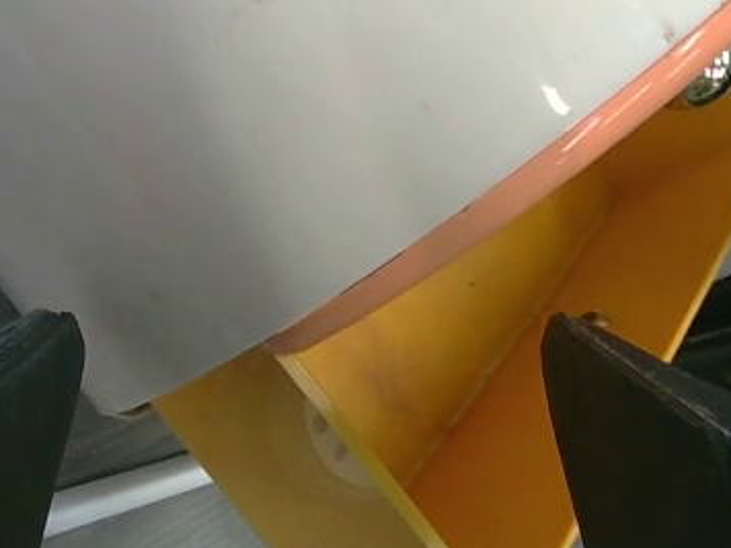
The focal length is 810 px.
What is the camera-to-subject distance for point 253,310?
0.12 m

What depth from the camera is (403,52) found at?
0.346ft

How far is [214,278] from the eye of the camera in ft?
0.41

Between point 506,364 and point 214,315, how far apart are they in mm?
158

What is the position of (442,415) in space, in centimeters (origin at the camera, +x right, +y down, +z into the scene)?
(2.3, 4.3, 25.2)

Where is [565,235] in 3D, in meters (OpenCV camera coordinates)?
(0.075, -0.015, 0.308)

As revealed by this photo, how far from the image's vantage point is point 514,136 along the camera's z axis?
10.8 centimetres

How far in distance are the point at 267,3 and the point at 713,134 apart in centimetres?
22.7

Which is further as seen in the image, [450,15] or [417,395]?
[417,395]

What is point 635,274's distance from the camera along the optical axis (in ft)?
0.86

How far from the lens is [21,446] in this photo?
12.0 cm

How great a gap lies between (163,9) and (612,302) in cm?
19.1

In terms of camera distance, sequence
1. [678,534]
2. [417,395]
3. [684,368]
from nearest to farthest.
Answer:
[678,534]
[684,368]
[417,395]

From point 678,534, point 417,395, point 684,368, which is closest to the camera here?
point 678,534

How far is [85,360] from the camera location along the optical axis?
15.4cm

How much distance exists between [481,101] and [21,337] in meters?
0.08

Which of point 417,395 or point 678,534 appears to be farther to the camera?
point 417,395

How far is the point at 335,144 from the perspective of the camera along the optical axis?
0.11m

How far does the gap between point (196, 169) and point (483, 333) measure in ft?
0.57

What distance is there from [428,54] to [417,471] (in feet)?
0.53

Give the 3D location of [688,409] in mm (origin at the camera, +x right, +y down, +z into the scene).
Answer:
(38, 16, 98)

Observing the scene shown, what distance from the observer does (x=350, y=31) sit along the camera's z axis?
0.344ft

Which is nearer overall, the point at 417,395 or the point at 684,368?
the point at 684,368
